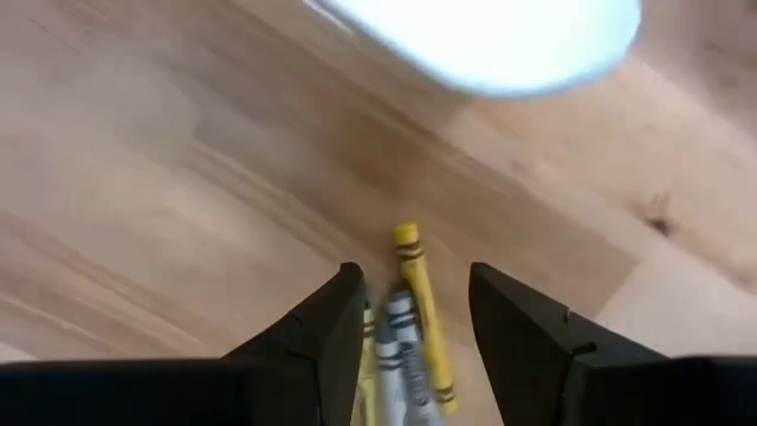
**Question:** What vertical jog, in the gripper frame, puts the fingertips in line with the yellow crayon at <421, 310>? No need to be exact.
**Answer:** Down by 3 cm

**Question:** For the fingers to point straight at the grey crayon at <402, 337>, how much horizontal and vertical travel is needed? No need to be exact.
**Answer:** Left by 0 cm, down by 4 cm

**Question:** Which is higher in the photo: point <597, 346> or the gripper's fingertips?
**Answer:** The gripper's fingertips

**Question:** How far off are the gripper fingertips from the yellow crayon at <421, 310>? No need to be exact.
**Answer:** Approximately 5 cm

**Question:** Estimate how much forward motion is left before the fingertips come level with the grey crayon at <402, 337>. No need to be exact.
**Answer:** Approximately 3 cm

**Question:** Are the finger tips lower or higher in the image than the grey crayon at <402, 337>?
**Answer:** Higher

